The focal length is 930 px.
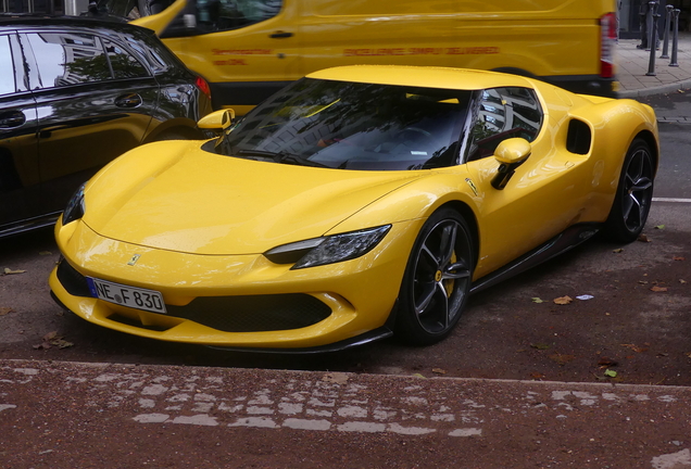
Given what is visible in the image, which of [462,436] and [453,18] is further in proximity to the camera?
[453,18]

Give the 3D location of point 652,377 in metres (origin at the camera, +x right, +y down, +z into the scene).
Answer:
(1.44, 0.67, 4.36)

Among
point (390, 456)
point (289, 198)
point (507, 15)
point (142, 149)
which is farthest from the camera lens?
point (507, 15)

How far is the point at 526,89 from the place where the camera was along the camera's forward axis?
5.82m

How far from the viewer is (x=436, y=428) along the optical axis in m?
3.40

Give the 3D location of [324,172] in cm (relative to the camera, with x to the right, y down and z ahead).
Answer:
(-11, -32, 482)

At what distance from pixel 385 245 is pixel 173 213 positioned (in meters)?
1.05

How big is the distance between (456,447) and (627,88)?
1221 centimetres

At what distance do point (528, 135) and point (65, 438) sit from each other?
3.32m

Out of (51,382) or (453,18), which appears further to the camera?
(453,18)

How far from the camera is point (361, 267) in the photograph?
4098 millimetres

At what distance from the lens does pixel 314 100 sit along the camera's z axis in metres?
5.53

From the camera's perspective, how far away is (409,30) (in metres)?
9.51

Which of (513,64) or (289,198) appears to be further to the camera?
(513,64)

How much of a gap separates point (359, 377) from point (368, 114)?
1.87 meters

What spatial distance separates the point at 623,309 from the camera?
527cm

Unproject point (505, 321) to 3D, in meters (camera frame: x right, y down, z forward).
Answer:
(0.87, 0.48, 5.08)

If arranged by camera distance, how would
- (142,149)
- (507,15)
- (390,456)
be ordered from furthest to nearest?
(507,15) → (142,149) → (390,456)

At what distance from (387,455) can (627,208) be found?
12.6ft

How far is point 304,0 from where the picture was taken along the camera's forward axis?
31.2 ft

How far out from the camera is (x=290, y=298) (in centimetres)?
409

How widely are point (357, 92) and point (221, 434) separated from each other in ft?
8.75

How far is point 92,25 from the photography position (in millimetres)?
6613
